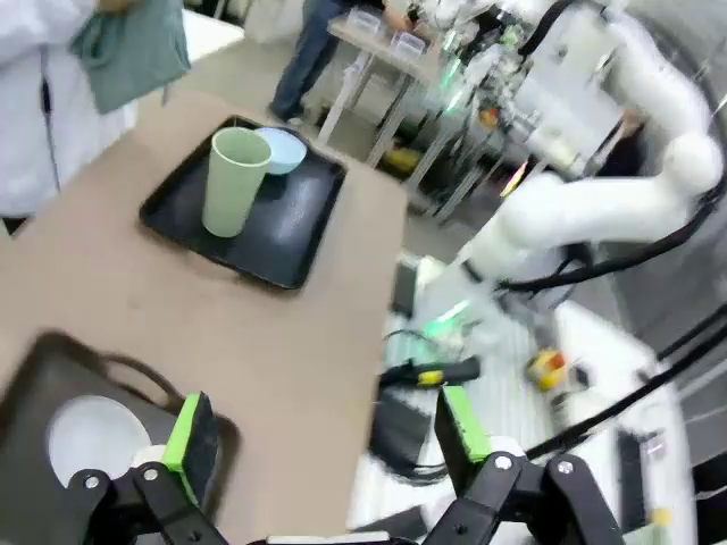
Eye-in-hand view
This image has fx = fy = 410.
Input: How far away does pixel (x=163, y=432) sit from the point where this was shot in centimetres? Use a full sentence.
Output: Seen from the camera, pixel (x=163, y=432) lies at a depth of 42.6 centimetres.
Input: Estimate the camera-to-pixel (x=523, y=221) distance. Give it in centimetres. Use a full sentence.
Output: Pixel (x=523, y=221) sits 67.3 centimetres from the camera.
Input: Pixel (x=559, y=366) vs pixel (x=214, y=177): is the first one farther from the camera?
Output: Yes.
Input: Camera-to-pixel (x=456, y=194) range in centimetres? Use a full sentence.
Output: Seen from the camera, pixel (x=456, y=194) lies at a depth of 238.1 centimetres.
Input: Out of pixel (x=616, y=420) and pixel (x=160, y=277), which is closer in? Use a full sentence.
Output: The nearer to the camera, of pixel (x=616, y=420) and pixel (x=160, y=277), is pixel (x=160, y=277).
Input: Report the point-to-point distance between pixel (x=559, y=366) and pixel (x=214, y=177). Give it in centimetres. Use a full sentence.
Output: The actual distance between pixel (x=559, y=366) and pixel (x=214, y=177) is close to 85.9 centimetres.
